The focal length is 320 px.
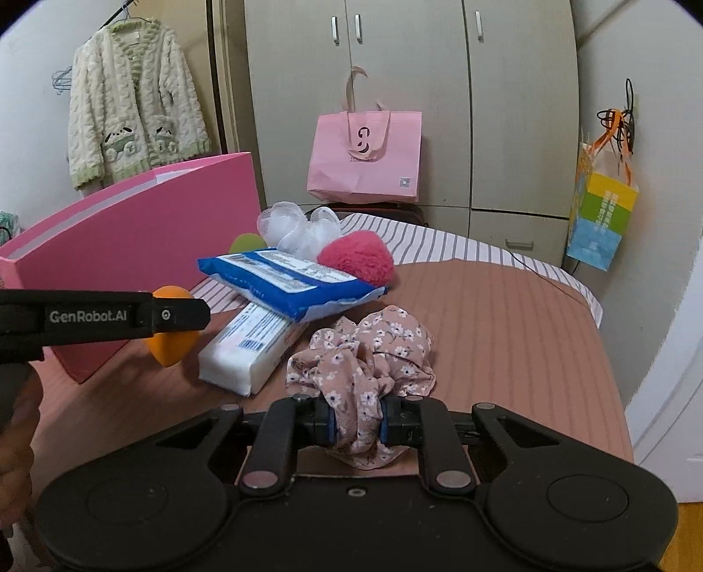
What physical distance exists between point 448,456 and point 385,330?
9.6 centimetres

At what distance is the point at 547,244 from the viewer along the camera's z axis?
944 millimetres

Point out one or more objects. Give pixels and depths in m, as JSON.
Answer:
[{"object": "pink box", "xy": [131, 246], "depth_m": 0.218}, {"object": "green sponge", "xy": [246, 243], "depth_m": 0.292}, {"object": "bed", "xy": [505, 330], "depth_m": 0.218}]

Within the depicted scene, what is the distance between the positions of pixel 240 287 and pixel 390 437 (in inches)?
6.52

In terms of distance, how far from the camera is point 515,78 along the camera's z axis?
0.69 m

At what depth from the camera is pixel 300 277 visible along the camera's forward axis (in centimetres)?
22.0

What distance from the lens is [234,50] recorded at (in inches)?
36.37

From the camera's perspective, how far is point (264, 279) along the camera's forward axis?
20.6 cm

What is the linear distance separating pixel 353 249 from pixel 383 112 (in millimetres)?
738

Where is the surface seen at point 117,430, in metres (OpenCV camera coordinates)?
(-0.146, 0.073, 0.153)

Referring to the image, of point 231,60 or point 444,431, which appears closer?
point 444,431

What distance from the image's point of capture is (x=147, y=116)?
831 millimetres

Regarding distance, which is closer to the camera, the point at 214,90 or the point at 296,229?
the point at 296,229

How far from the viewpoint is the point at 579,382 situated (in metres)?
0.17

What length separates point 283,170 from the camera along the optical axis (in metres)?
1.03

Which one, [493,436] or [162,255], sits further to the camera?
[162,255]

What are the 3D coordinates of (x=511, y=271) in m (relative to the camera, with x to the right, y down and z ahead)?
(0.150, -0.038, 0.289)

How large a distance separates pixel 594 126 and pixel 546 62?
0.775 feet
